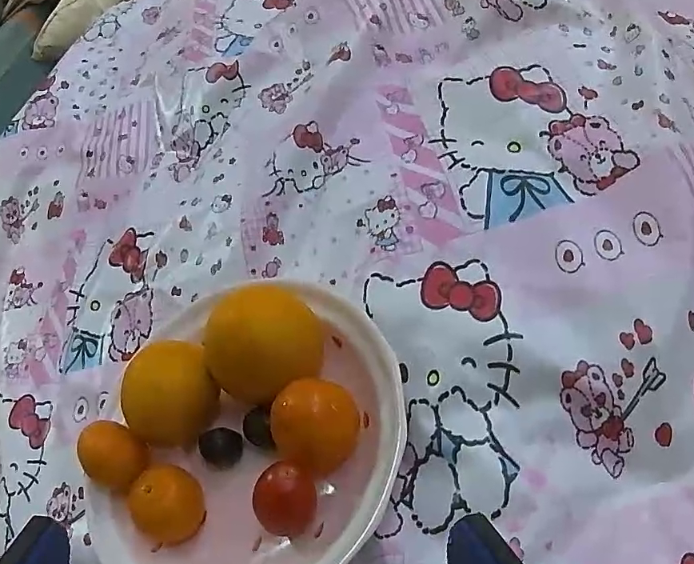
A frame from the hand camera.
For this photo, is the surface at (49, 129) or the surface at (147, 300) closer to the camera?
surface at (147, 300)
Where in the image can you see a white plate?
(356, 533)
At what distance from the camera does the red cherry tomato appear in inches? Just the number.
8.0
